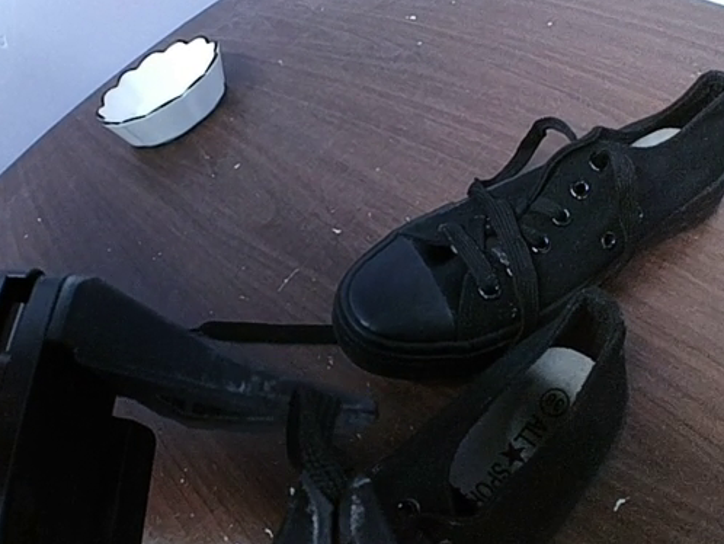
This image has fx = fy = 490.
If the printed insole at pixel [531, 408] were dragged vertically to the bottom of the photo, would the bottom-right quarter contain it?
Answer:
Yes
Would a rule saying the gripper must be to the left of the shoe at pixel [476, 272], in the camera's view, be satisfied?
Answer:
Yes
Would turning the camera left reduce the error in centring the white bowl at pixel [150, 124]?
Answer:
Yes
Going from the top of the image toward the bottom, which do you get to later: the printed insole or the shoe?
Answer:
The printed insole
Turning the photo upside down by flipping it top to bottom, on which side would the shoe appear, left or right?
Answer:
Right
